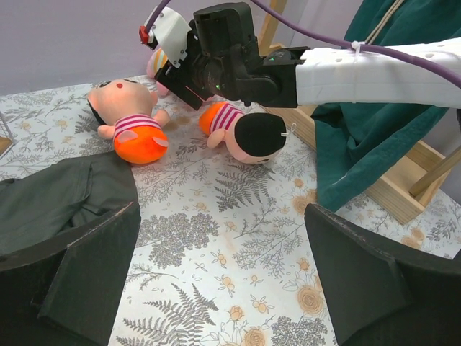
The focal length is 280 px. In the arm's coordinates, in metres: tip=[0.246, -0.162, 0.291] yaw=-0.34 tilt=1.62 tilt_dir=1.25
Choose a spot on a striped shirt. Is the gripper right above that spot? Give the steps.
Striped shirt: pixel (227, 113)
Going straight down, the gripper lands at: (168, 336)
Gap right in the image ~ 0.052 m
Gap up in the image ~ 0.361 m
Image right, in the arm's axes = (cos(yaw), sin(yaw)) = (cos(-0.34), sin(-0.34)) = (0.943, -0.333)
Image up, in the arm's axes = (-sin(yaw), cos(yaw)) = (0.333, 0.943)
Move = gap right * image right + gap up * image up = 0.052 * (0.943, -0.333) + 0.361 * (0.333, 0.943) = (0.169, 0.323) m
New position = tip + move = (0.246, -0.162) + (0.169, 0.323) = (0.415, 0.161) m
Distance to move = sqrt(0.169**2 + 0.323**2) = 0.365 m
Lined up (within 0.02 m)? 0.365 >= 0.02, so no
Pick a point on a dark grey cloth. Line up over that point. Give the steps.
Dark grey cloth: pixel (50, 202)
Going straight down, the gripper lands at: (168, 336)
Gap right in the image ~ -0.190 m
Gap up in the image ~ 0.149 m
Image right, in the arm's axes = (cos(yaw), sin(yaw)) = (cos(-0.34), sin(-0.34)) = (0.943, -0.333)
Image up, in the arm's axes = (-sin(yaw), cos(yaw)) = (0.333, 0.943)
Move = gap right * image right + gap up * image up = -0.190 * (0.943, -0.333) + 0.149 * (0.333, 0.943) = (-0.130, 0.204) m
New position = tip + move = (0.246, -0.162) + (-0.130, 0.204) = (0.116, 0.042) m
Distance to move = sqrt((-0.130)**2 + 0.204**2) = 0.242 m
Lined up already (within 0.02 m)? 0.242 >= 0.02, so no
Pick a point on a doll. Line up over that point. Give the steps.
Doll: pixel (122, 104)
Going straight down, the gripper lands at: (168, 336)
Gap right in the image ~ -0.130 m
Gap up in the image ~ 0.314 m
Image right, in the arm's axes = (cos(yaw), sin(yaw)) = (cos(-0.34), sin(-0.34)) = (0.943, -0.333)
Image up, in the arm's axes = (-sin(yaw), cos(yaw)) = (0.333, 0.943)
Move = gap right * image right + gap up * image up = -0.130 * (0.943, -0.333) + 0.314 * (0.333, 0.943) = (-0.018, 0.339) m
New position = tip + move = (0.246, -0.162) + (-0.018, 0.339) = (0.228, 0.177) m
Distance to move = sqrt((-0.018)**2 + 0.339**2) = 0.339 m
Lined up already (within 0.02 m)? 0.339 >= 0.02, so no
